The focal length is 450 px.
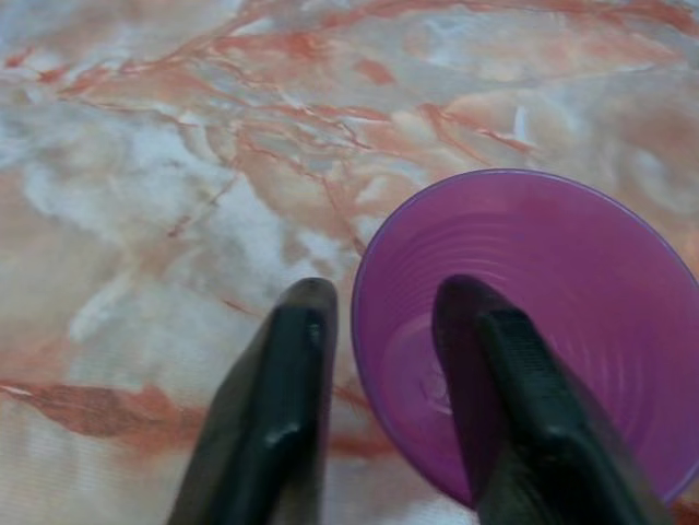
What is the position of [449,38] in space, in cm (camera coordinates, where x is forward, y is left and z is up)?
(28.5, -6.4, 14.7)

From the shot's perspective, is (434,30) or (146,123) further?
(434,30)

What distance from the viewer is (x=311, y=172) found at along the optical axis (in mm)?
214

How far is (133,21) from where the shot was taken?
265 millimetres

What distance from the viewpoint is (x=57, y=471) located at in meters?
0.139

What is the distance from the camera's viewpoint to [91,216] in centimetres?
19.0

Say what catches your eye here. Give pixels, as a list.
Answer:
- cup (567, 295)

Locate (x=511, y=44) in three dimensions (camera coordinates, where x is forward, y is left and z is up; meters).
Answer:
(0.289, -0.106, 0.146)

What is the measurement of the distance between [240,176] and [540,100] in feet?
0.595

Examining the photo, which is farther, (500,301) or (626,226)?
(626,226)

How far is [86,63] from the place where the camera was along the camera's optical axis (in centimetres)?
24.2

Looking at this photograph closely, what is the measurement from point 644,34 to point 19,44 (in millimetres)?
404

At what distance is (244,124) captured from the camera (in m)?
0.227

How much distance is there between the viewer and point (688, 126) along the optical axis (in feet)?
0.856

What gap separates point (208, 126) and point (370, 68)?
103 millimetres

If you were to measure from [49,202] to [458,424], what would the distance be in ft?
0.642

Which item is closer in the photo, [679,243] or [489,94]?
[679,243]

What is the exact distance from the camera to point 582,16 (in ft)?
1.036
